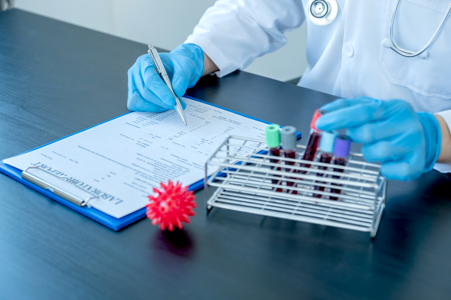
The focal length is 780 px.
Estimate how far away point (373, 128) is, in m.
0.80
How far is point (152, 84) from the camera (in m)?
1.04
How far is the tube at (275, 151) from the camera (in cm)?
83.2
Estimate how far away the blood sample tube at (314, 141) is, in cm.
81.6
